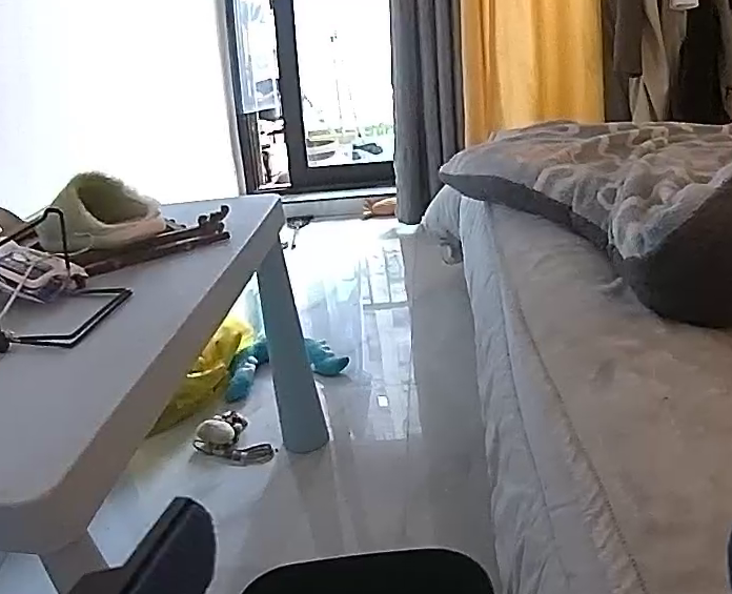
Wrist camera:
- Not the pixel distance, the real one: how far is the light blue table at [53, 407] from the point at [2, 16]? Report lengths in centimeters.
- approximately 92.8 centimetres
- I want to know how far the light blue table at [53, 407] is from the camera. Report lengths in centimeters.
- approximately 48.7 centimetres
- Can you measure the point at [529, 187] to the point at [727, 243]? Report lengths in centimeters.
- approximately 37.4 centimetres
- Say whether the point at [2, 16] is located less than 60 centimetres from the camera that shot this.
- no
- distance from camera to the point at [351, 322]? Report lengths in centimeters.
- approximately 159.7 centimetres
- Would you say the point at [116, 263] sits under 41 centimetres away from the camera?
- no
- How far does the camera sit from the point at [727, 243]? Report lengths in centimeters.
- approximately 46.9 centimetres
- Need depth of the point at [11, 274] from the camera. Report lengths in centimeters.
- approximately 69.8 centimetres
